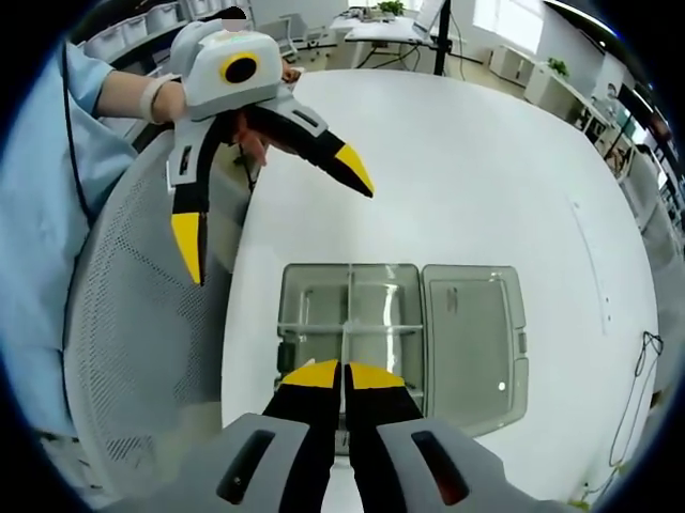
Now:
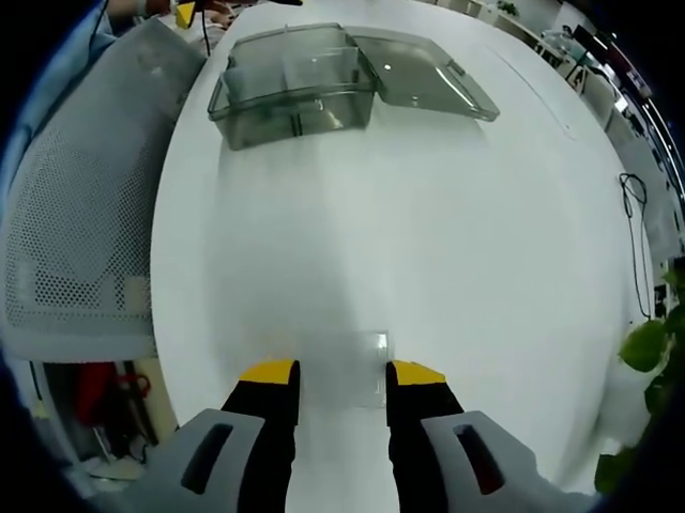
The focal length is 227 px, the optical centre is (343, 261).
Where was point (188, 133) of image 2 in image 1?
[242, 370]
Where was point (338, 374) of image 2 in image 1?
out of view
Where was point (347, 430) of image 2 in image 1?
out of view
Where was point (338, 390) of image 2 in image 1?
out of view
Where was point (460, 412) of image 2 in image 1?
on the gripper
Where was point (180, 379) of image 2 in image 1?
out of view
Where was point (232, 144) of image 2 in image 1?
hidden
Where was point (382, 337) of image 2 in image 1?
out of view
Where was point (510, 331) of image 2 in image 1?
out of view
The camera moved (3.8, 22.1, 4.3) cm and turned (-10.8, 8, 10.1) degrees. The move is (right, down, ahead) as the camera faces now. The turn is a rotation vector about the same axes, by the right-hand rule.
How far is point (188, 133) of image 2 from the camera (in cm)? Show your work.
Same point in image 1: (242, 370)
Lens distortion: too large to triangulate
Depth by eye ≈ 15.8 cm
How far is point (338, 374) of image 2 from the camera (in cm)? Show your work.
Same point in image 1: out of view, so can't triangulate
Depth by eye ≈ 11.8 cm
